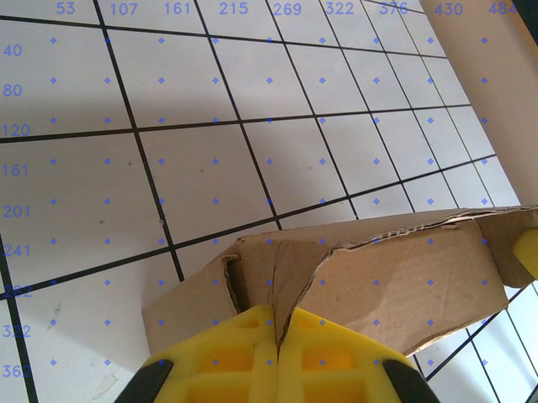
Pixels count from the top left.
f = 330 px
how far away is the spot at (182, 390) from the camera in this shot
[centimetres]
Estimated at 5.6 cm.
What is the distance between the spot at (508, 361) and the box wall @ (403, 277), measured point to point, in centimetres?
Just about 38.5 cm.
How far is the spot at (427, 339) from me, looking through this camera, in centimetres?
Roughly 15.2 cm from the viewpoint.
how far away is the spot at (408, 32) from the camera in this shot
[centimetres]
That's 56.9 cm.
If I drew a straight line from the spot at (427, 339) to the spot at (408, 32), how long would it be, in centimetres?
I get 57.5 cm.
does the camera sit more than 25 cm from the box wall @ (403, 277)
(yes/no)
No
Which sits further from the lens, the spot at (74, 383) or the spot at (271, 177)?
I'd go with the spot at (271, 177).
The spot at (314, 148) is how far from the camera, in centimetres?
Depth: 36.1 cm.
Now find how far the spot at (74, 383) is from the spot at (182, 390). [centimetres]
I'd say 18.8 cm.
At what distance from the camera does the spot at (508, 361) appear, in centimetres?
Depth: 40.8 cm.
